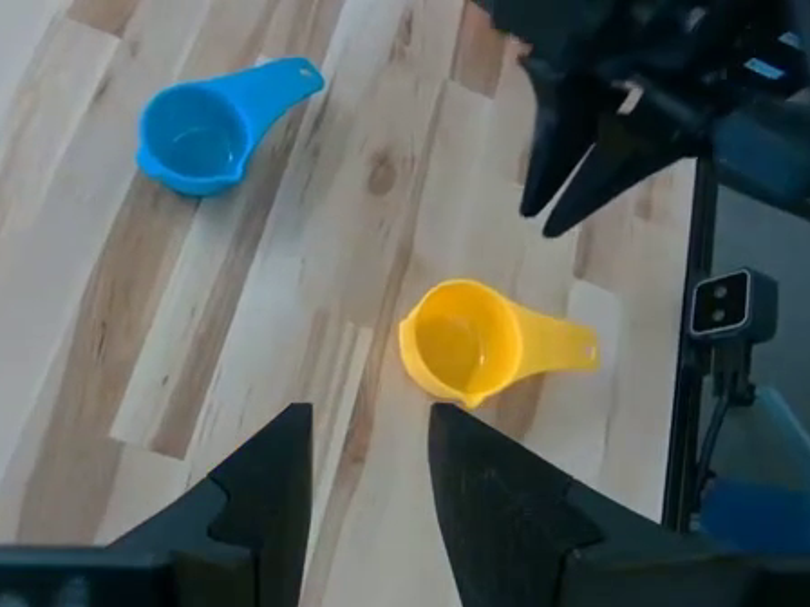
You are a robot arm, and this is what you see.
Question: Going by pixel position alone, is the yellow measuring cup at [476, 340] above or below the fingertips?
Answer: In the photo, the yellow measuring cup at [476, 340] is above the fingertips.

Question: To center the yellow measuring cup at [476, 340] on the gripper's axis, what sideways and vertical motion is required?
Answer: It's 88 millimetres to the right and 83 millimetres down.

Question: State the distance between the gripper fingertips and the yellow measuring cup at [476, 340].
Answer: Close to 291 millimetres.

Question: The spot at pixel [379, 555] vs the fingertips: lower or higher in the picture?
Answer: In the picture, the spot at pixel [379, 555] appears lower than the fingertips.

